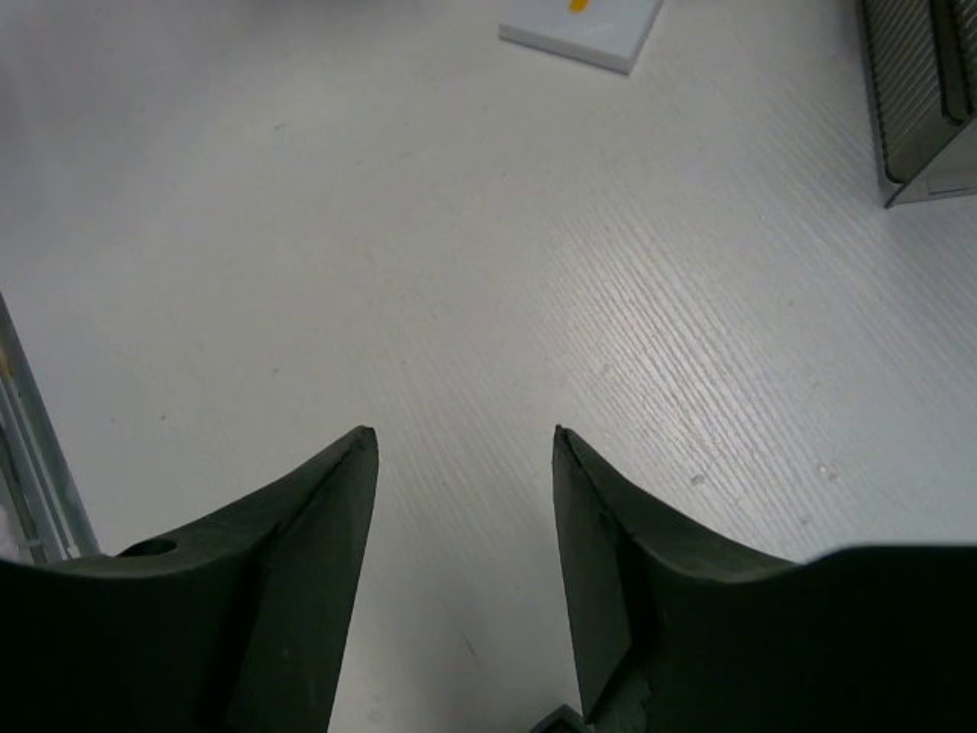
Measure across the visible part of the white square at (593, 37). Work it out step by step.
Actual span ≈ 7.9 cm
Edge pixels: (499, 37), (646, 37)
Span in the image = 646 − 499 = 147 px
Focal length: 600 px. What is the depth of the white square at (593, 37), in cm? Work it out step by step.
Depth = focal length × actual span ÷ span in the image = 600 × 7.9 ÷ 147 = 32.2 cm
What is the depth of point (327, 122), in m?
0.339
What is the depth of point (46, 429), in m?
0.341
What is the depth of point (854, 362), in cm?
26.4
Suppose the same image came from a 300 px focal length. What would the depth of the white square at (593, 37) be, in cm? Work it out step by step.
Depth = focal length × actual span ÷ span in the image = 300 × 7.9 ÷ 147 = 16.1 cm
